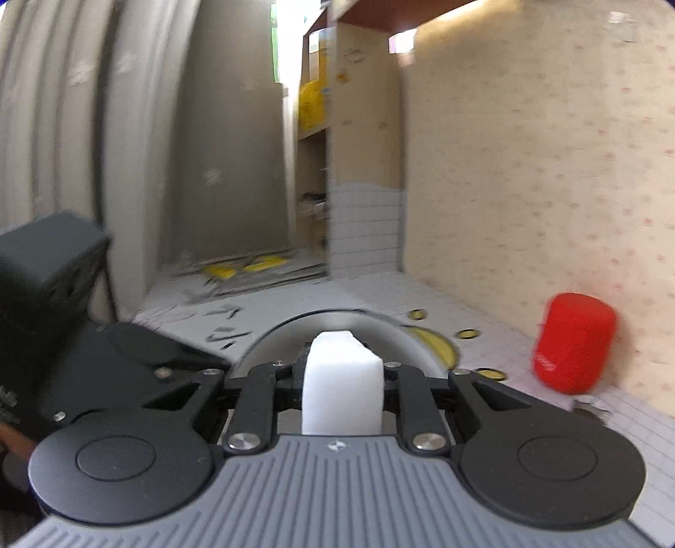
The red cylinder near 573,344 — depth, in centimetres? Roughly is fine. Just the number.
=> 21
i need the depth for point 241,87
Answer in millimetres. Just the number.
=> 538
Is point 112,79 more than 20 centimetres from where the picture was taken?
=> Yes.
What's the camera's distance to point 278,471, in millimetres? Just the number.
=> 47
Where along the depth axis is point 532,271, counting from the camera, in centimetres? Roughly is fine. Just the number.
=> 32
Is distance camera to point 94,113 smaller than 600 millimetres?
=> Yes.
